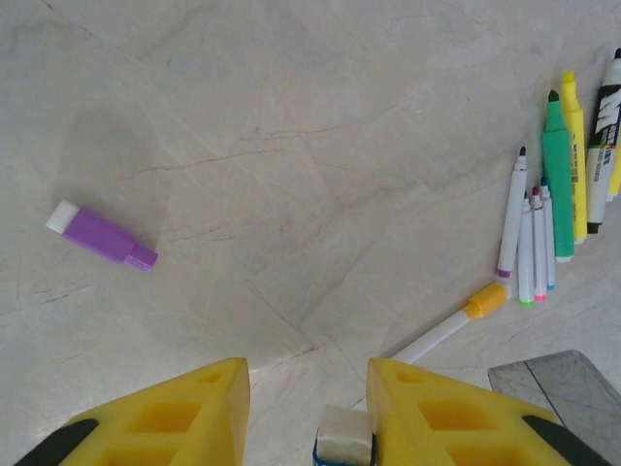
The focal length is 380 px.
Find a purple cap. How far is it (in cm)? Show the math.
Location: (89, 230)
Edges: (71, 221), (154, 262)
Apparent span = sqrt((154 - 71)^2 + (262 - 221)^2) = 93 px
Physical span: about 3.5 cm
Distance from the camera = focal length * physical span / apparent span = 380 * 3.5 / 93 = 14.3 cm
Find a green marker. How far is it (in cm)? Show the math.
Location: (555, 138)
Edges: (552, 90), (563, 261)
Apparent span = sqrt((563 - 552)^2 + (261 - 90)^2) = 171 px
Physical span: about 12.2 cm
Distance from the camera = focal length * physical span / apparent span = 380 * 12.2 / 171 = 27.1 cm
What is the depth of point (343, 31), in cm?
18.5
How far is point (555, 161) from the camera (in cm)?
25.7
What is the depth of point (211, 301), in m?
0.18
